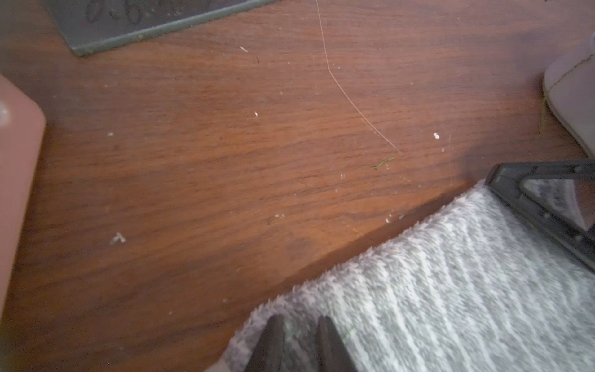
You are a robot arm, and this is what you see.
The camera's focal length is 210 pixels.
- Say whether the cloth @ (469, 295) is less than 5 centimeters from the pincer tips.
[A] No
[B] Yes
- [A] No
